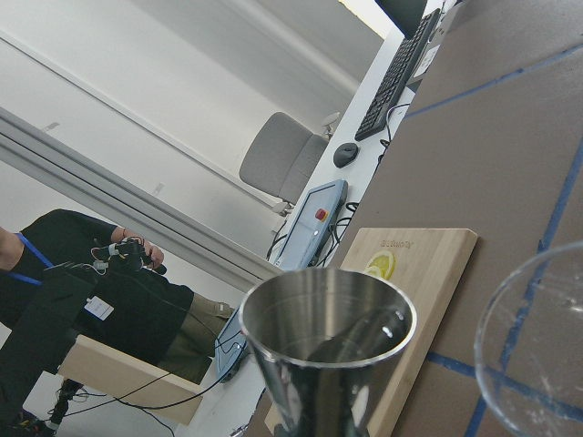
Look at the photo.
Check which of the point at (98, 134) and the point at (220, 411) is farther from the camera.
point at (98, 134)
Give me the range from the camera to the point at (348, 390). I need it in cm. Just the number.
15.5
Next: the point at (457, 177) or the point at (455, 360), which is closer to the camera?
point at (455, 360)
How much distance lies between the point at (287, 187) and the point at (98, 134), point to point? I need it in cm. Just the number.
108.3
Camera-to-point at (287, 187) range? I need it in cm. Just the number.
217.2
